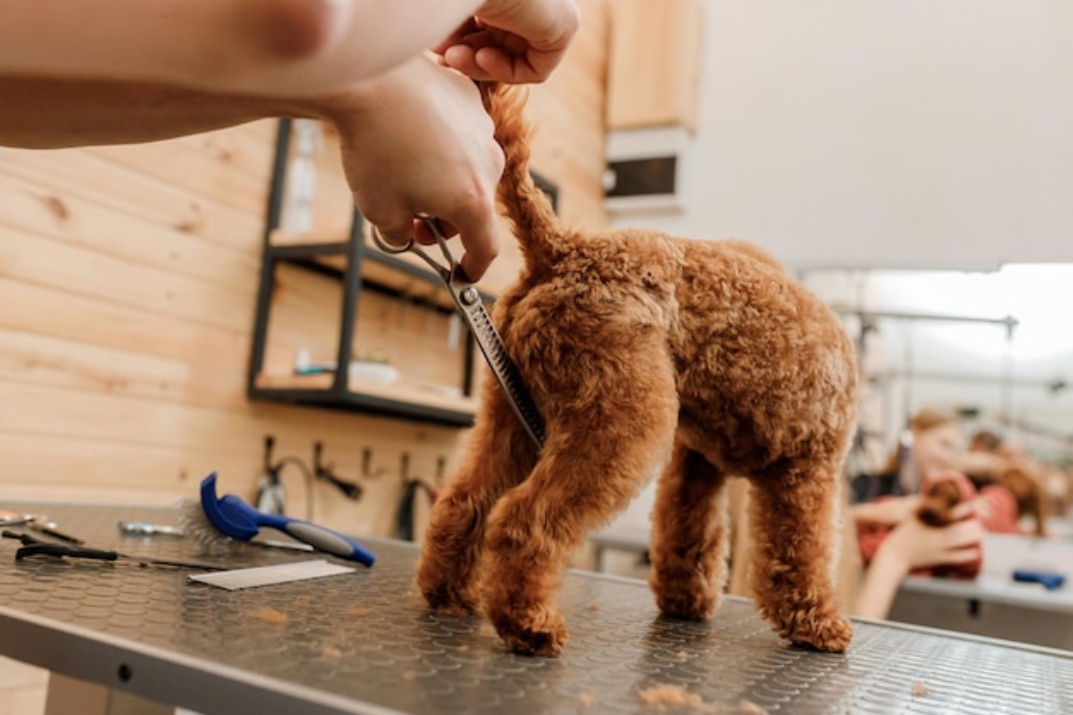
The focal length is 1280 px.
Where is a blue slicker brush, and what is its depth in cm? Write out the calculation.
Position in the image: (252, 522)
Edge pixels: (201, 501), (374, 558)
Span in the image = √((374 − 201)² + (558 − 501)²) = 182 px
Actual span ≈ 15.5 cm
Distance = focal length × actual span ÷ span in the image = 1280 × 15.5 ÷ 182 = 109.0 cm
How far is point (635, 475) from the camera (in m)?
0.803
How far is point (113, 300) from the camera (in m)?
1.528
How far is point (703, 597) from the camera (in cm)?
97.4
